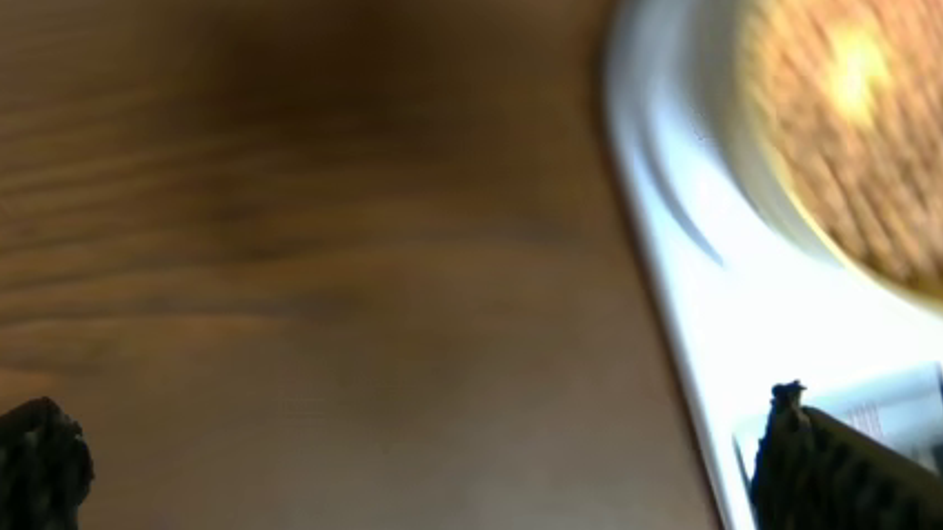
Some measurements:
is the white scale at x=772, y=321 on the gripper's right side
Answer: Yes
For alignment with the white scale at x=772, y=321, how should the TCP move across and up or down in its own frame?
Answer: Right by 11 cm, down by 6 cm
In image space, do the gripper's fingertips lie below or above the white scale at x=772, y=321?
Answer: Below
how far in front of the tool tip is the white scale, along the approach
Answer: Around 11 cm
